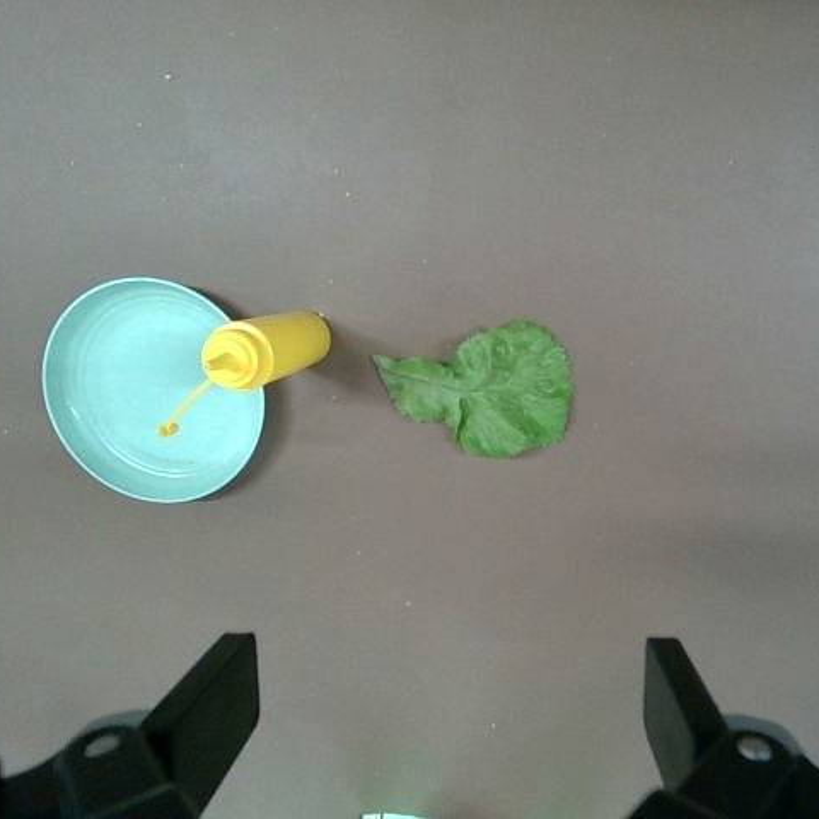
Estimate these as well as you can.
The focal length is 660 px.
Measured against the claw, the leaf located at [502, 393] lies right.
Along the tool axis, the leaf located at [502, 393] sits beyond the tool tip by 0.404 m.
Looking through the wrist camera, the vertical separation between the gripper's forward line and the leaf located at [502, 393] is 0.030 m up.
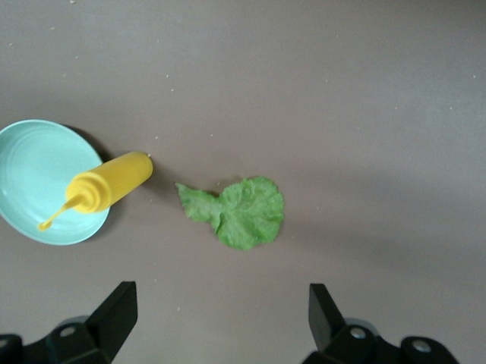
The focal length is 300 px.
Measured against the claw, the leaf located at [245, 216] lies right.
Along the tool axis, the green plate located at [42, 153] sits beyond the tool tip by 0.298 m.
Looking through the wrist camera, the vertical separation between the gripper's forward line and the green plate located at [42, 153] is 0.072 m up.
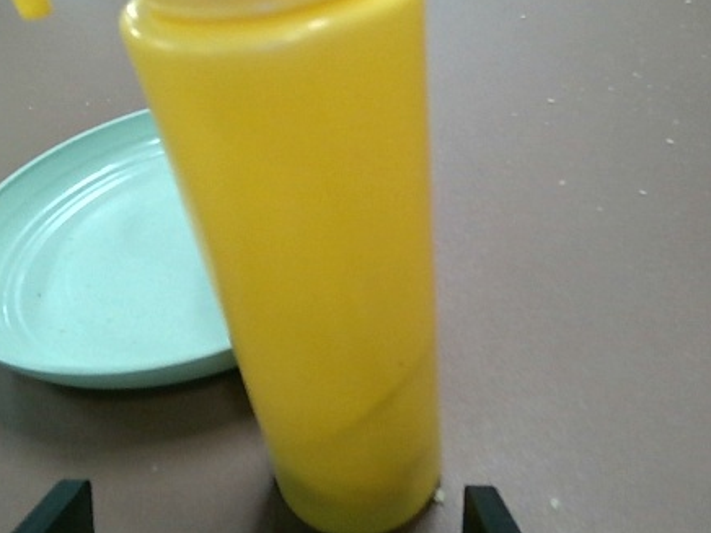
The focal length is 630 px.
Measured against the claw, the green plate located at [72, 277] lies left.
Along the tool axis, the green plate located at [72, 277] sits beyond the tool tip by 0.109 m.
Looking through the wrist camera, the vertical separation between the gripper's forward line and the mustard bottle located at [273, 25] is 0.099 m up.
